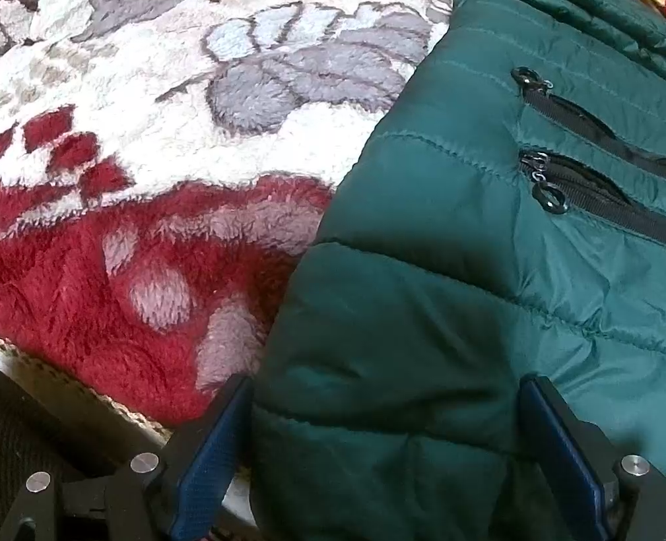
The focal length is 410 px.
Say whether the point at (234, 26) sits closer to the lens than the dark green puffer jacket seen at (559, 272) does.

No

From where the camera is, is the point at (334, 294) the more distant one compared to the point at (239, 161)?

No

Could you work out the distance between the dark green puffer jacket seen at (559, 272) and the point at (421, 350) (m)? Number only.

0.049

Tell me which of the point at (103, 71) and the point at (220, 496) sits nearer to the lens.

point at (220, 496)

